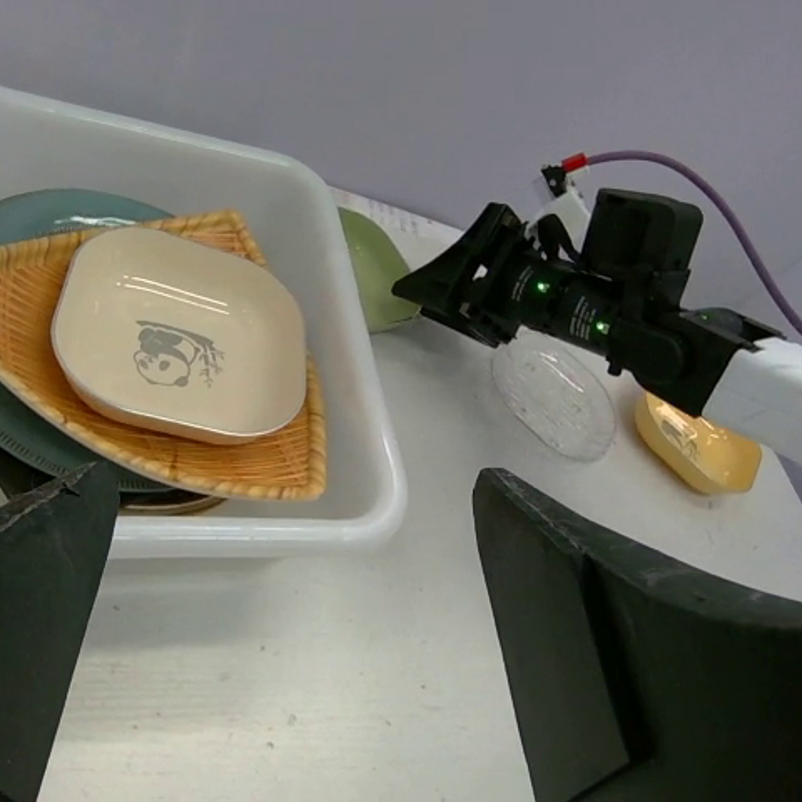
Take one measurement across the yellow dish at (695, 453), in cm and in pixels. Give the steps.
Physical span: about 14.2 cm
Opposite edges: (635, 425), (753, 480)
Span in the image = sqrt((753 - 635)^2 + (480 - 425)^2) = 130 px
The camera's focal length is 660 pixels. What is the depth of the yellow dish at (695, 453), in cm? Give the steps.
Depth = focal length * physical span / span in the image = 660 * 14.2 / 130 = 72.1 cm
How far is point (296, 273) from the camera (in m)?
0.478
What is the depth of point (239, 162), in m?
0.471
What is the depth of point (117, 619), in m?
0.390
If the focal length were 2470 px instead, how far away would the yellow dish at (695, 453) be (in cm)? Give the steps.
Depth = focal length * physical span / span in the image = 2470 * 14.2 / 130 = 269.8 cm
